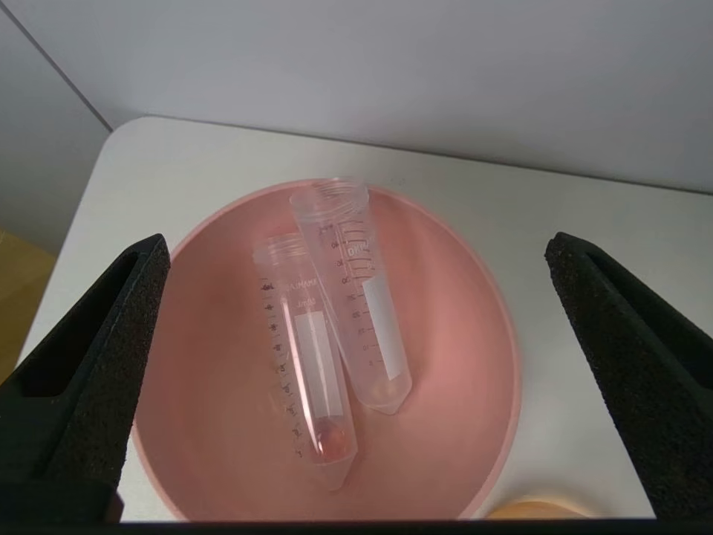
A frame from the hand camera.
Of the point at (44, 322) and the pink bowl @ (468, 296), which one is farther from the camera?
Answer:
the point at (44, 322)
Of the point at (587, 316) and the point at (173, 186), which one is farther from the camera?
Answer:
the point at (173, 186)
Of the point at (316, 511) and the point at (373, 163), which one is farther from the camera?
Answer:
the point at (373, 163)
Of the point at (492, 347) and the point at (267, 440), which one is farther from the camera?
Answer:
the point at (267, 440)
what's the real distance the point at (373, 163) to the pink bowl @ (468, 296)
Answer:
about 12.1 cm
